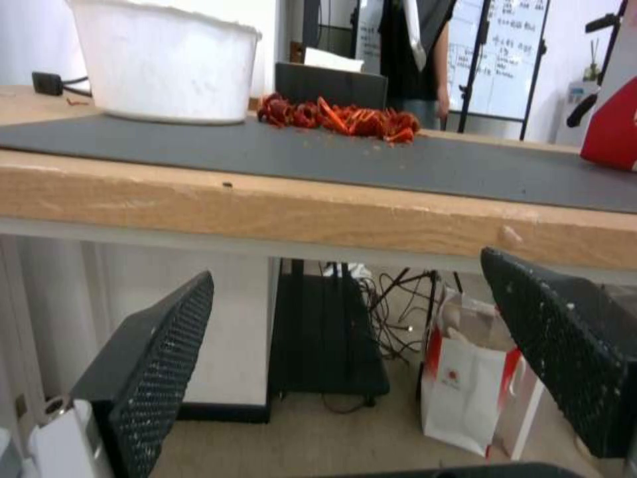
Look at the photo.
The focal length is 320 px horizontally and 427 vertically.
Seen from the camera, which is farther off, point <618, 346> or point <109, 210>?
Point <109, 210>
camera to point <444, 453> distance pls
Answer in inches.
40.5 inches
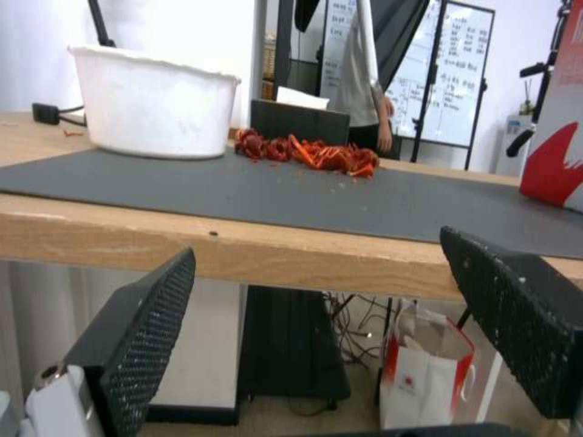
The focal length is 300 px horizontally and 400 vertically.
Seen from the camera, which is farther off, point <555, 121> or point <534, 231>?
Point <555, 121>
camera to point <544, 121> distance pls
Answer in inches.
19.1 inches
